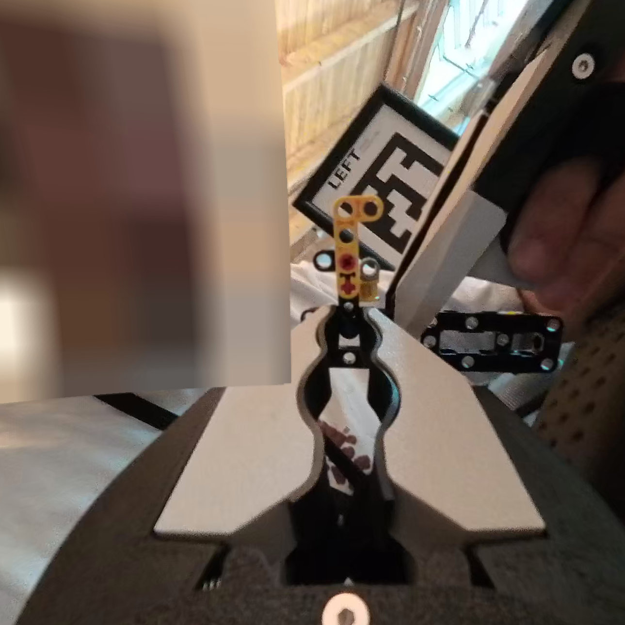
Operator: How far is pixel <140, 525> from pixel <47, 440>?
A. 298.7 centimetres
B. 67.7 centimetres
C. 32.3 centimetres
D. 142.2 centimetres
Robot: C
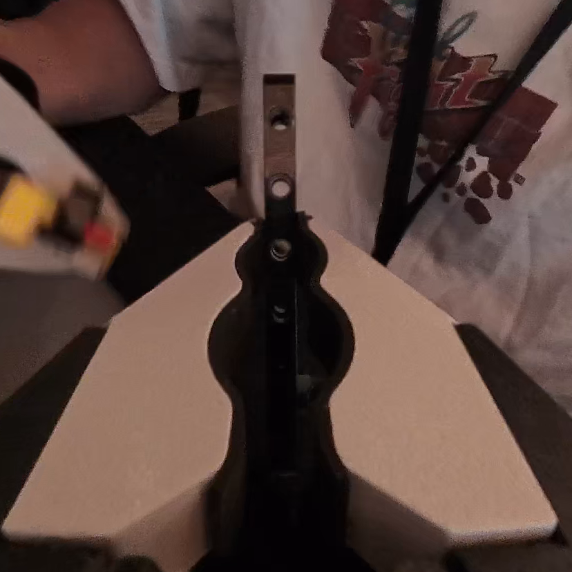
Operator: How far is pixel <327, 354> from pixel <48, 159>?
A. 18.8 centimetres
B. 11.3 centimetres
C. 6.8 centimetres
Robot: B
